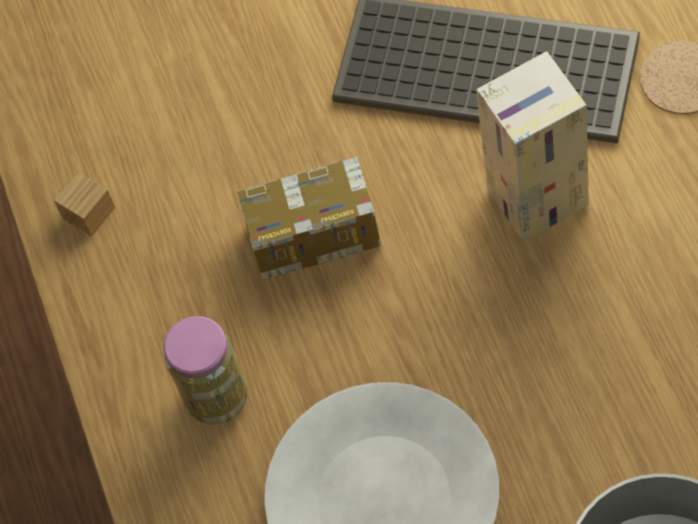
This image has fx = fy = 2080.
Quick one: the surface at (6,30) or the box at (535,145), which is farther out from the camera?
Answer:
The surface at (6,30).
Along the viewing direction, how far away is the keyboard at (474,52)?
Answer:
7.1 feet.
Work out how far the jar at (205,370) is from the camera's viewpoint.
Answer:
6.3 feet.
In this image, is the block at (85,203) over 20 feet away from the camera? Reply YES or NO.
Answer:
NO.
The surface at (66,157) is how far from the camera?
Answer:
7.2 feet.
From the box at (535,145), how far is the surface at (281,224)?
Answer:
0.9 feet.
